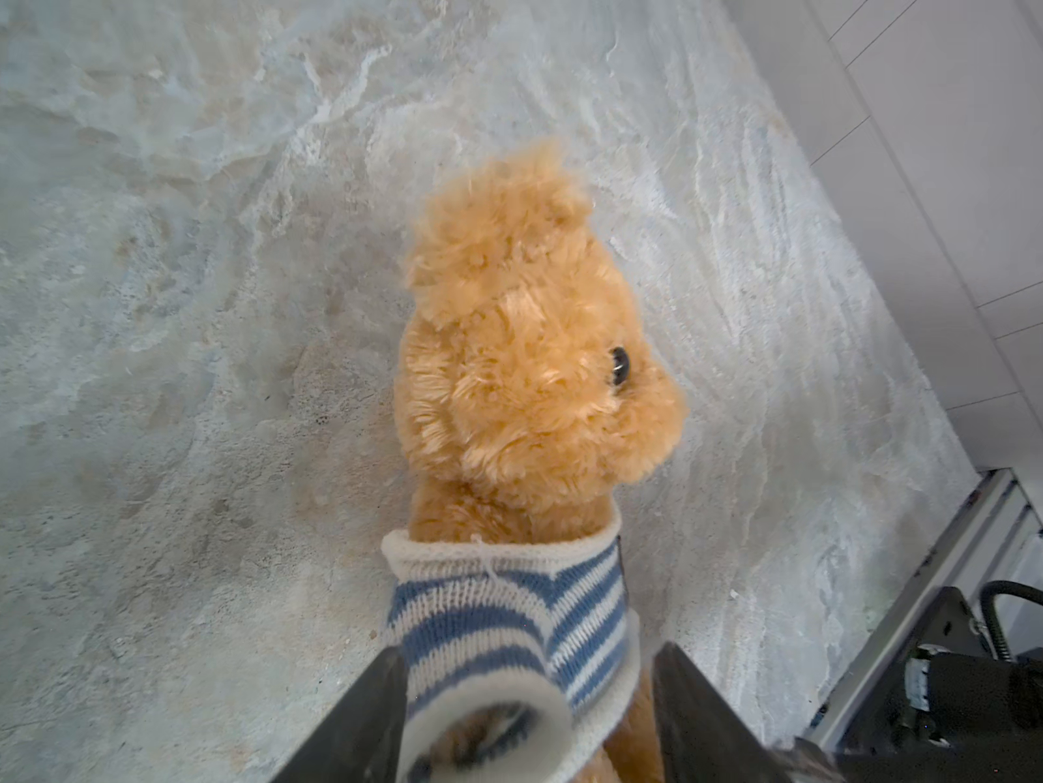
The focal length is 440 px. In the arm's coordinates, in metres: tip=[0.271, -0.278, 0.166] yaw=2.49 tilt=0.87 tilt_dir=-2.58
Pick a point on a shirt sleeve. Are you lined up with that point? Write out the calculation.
Shirt sleeve: pixel (466, 644)
Spot straight below the gripper: (481, 650)
Error right in the image ≈ -0.003 m
Error up in the image ≈ 0.001 m
Image right, in the arm's axes = (cos(yaw), sin(yaw)) = (cos(2.49), sin(2.49)) = (-0.795, 0.606)
Image up, in the arm's axes = (-sin(yaw), cos(yaw)) = (-0.606, -0.795)
Move = error right · image right + error up · image up = -0.003 · (-0.795, 0.606) + 0.001 · (-0.606, -0.795) = (0.002, -0.003) m
Goal = tip + move = (0.271, -0.278) + (0.002, -0.003) = (0.273, -0.281) m
Length of the move = √(0.002² + (-0.003)²) = 0.004 m
Lined up (within 0.02 m)? 0.004 < 0.02, so yes
